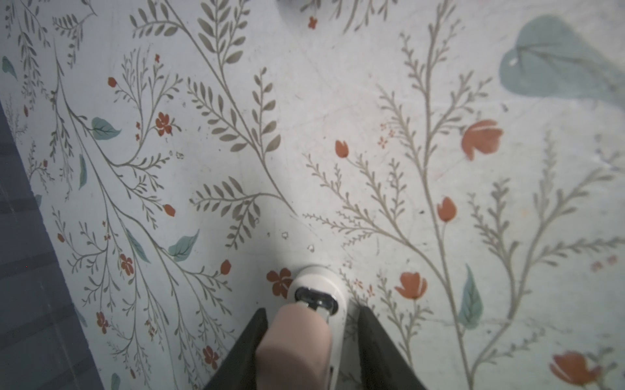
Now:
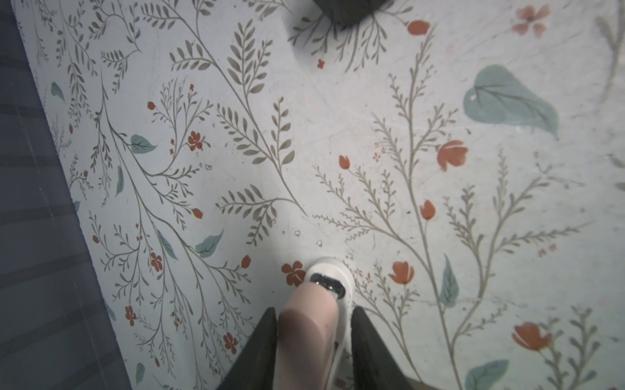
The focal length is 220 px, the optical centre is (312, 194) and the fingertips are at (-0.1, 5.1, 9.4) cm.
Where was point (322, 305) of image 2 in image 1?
[310, 333]
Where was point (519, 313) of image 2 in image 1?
[560, 339]
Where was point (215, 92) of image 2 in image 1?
[184, 64]
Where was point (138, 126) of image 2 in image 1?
[99, 108]
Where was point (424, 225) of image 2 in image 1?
[441, 228]
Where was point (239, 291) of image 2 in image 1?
[219, 300]
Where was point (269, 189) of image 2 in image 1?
[251, 183]
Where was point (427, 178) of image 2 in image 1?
[448, 170]
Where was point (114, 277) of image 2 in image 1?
[83, 280]
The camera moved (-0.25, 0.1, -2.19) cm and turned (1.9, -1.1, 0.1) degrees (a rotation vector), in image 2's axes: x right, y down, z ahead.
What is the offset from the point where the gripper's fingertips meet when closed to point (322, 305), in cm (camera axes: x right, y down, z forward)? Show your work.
Same point in image 1: (310, 333)
Lens distortion: small
With the camera's turn undone = (310, 333) rotated by (-1.9, 1.1, -0.1) degrees = (314, 343)
Parallax in y = 343 - 305 = 38 px
Pixels from centre = 343 - 194 = 149 px
Depth = (focal length * move down - pixels from centre * move ahead) / parallax = (220 * 0.1 - 149 * (-2.19)) / 38 = (22 - (-326.31)) / 38 = 348.31 / 38 = 9.2 cm
Right of the camera ~ 0.4 cm
Down from the camera ~ 4.3 cm
From the fingertips = (right, down, depth) - fingertips = (0.4, 4.3, 9.2) - (-0.1, 5.1, 9.4) = (0.5, -0.8, -0.2) cm
Between the fingers? yes
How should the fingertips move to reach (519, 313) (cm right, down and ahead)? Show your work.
Same point in image 1: (560, 339)
Lens distortion: small
With the camera's turn undone = (560, 339) rotated by (-1.9, 1.1, -0.1) degrees = (576, 353)
Parallax in x = 576 - 519 = 57 px
Pixels from centre = 576 - 312 = 264 px
Depth = (focal length * move right - pixels from centre * move ahead) / parallax = (220 * (-0.25) - 264 * (-2.19)) / 57 = (-55 - (-578.16)) / 57 = 523.16 / 57 = 9.2 cm
Right of the camera ~ 8.7 cm
Down from the camera ~ 4.6 cm
From the fingertips = (right, down, depth) - fingertips = (8.7, 4.6, 9.2) - (-0.1, 5.1, 9.4) = (8.8, -0.5, -0.2) cm
Between the fingers? no
